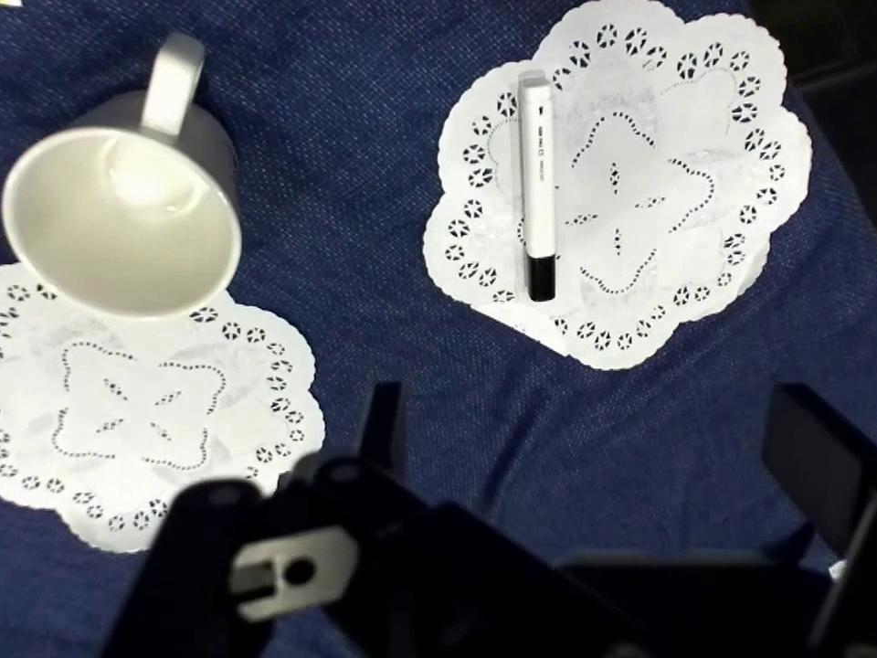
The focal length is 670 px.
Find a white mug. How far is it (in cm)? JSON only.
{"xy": [121, 225], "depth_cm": 35.5}
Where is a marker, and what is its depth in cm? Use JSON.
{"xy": [535, 103], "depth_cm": 38.9}
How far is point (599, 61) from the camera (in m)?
0.39
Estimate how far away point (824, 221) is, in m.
0.49
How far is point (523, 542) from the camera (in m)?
0.66
